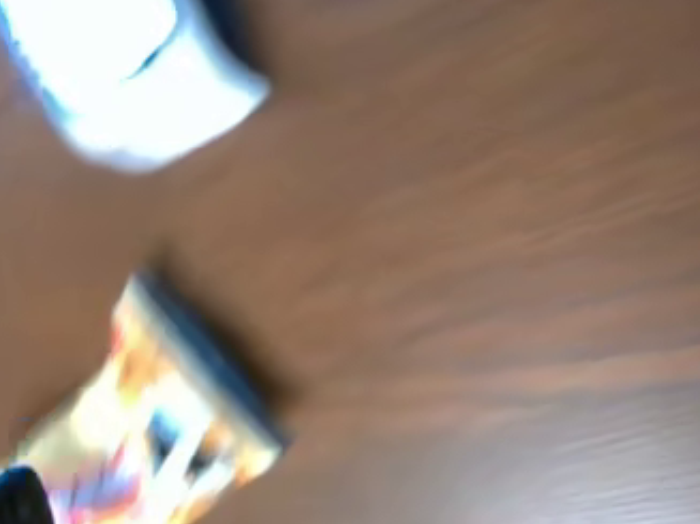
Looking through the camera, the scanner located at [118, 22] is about 344 mm away.
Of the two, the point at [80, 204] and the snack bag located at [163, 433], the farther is the point at [80, 204].
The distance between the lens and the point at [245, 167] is 402 mm.
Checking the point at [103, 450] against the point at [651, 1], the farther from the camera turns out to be the point at [103, 450].
